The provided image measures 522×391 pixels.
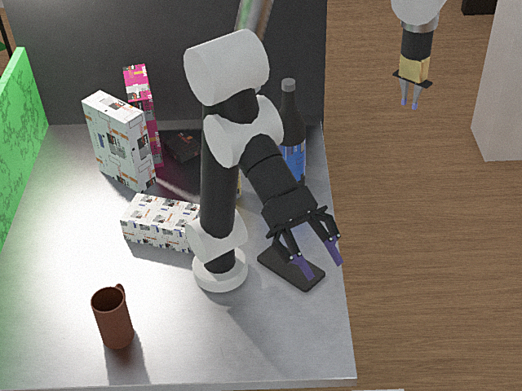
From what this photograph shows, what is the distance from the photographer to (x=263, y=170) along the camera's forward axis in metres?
1.032

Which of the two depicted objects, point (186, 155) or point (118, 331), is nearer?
point (118, 331)

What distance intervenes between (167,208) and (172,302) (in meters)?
0.230

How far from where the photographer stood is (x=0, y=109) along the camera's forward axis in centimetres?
155.6

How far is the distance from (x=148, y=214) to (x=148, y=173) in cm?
17.8

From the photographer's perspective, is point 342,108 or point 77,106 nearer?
point 77,106

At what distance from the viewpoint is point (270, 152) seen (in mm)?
1041

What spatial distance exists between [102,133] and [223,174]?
0.558 metres

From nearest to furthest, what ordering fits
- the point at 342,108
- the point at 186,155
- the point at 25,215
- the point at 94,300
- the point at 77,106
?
the point at 94,300 → the point at 25,215 → the point at 186,155 → the point at 77,106 → the point at 342,108

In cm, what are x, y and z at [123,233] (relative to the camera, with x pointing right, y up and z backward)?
(-31.4, -8.7, -152.4)

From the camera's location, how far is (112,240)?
5.055 feet

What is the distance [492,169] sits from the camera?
3052mm

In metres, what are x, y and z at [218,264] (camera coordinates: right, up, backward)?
(-0.089, -0.143, -1.387)

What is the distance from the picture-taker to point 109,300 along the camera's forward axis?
4.304 ft

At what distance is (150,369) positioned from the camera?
4.194 ft

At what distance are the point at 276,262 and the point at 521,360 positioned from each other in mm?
1275

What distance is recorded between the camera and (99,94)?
1.607 meters
